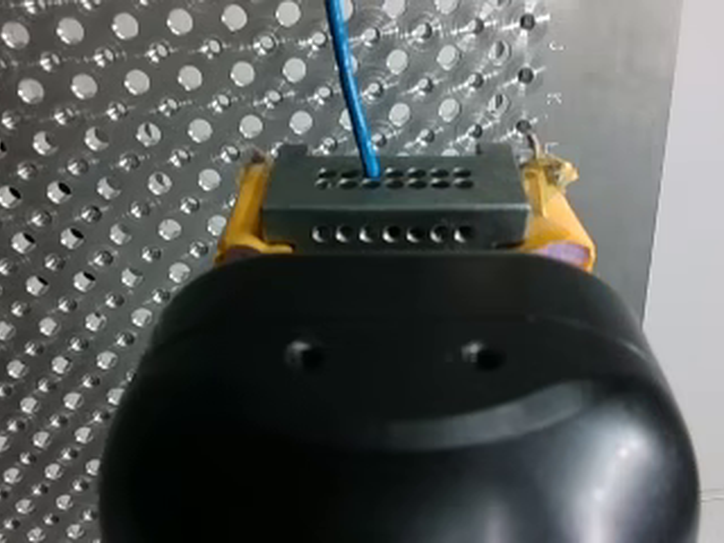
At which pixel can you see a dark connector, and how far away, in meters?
[390,186], 0.131 meters

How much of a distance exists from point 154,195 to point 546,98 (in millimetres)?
167

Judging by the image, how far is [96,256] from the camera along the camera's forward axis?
0.296m

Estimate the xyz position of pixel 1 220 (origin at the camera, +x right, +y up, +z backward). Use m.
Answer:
(-0.150, 0.021, -0.286)

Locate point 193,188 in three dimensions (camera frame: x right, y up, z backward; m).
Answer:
(-0.070, 0.034, -0.285)

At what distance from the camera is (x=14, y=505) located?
0.354 metres

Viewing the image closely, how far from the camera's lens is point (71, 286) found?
301 millimetres

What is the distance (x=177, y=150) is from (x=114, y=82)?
0.111 feet

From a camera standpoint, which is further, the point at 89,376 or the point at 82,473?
the point at 82,473

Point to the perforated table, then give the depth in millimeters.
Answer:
(30,227), 287 millimeters

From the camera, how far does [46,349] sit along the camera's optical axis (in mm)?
314

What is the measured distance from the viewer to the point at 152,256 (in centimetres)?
29.9

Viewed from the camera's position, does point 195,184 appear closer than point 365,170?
No

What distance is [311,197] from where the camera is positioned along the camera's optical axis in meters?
0.130

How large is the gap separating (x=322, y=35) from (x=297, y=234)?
6.14 inches

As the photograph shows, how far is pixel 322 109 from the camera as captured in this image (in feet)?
0.899

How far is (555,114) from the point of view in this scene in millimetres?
283

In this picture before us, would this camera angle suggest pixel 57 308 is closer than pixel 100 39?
No

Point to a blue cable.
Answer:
(351,78)

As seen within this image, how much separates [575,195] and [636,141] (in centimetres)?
3.3
